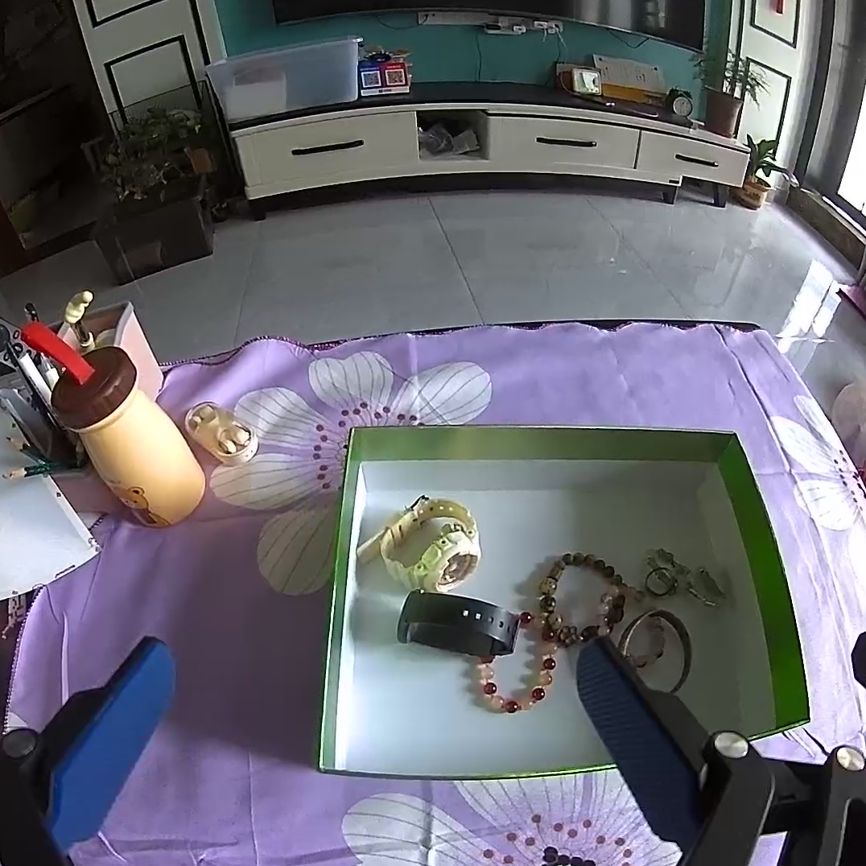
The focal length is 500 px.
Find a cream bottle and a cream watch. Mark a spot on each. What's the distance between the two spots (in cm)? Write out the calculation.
Cream bottle: at (141, 464), depth: about 31.7 cm
Cream watch: at (430, 545), depth: about 30.0 cm
Difference across the image: about 20.3 cm
Depth difference = 31.7 - 30.0 = 1.7 cm
Distance = sqrt(difference across the image^2 + depth difference^2) = sqrt(20.3^2 + 1.7^2) = 20.4 cm
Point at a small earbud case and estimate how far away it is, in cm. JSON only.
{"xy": [223, 430], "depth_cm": 39.9}
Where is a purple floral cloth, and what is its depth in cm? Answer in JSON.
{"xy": [213, 633], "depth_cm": 32.1}
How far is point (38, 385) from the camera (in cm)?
32.0
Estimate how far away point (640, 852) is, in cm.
21.3
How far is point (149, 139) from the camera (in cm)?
123.9
